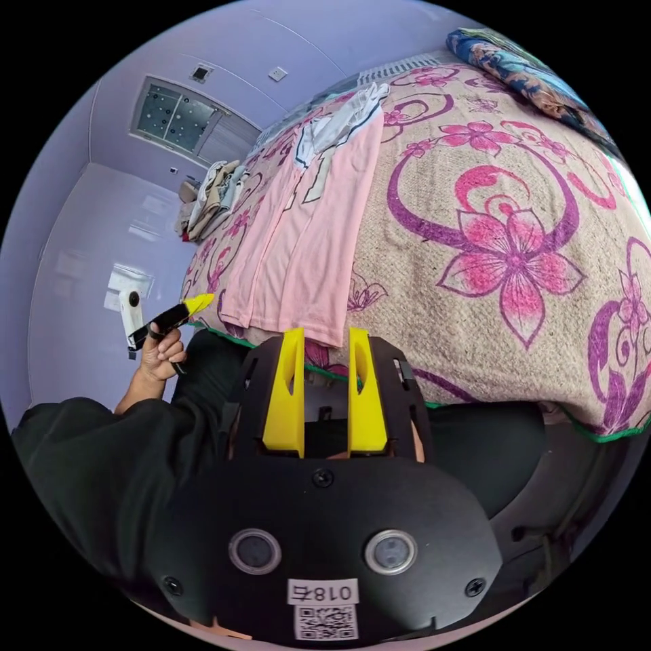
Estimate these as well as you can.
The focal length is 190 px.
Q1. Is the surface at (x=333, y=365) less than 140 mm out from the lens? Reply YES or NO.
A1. NO

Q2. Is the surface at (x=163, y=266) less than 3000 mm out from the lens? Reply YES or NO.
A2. YES

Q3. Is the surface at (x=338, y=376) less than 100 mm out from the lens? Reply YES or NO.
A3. NO

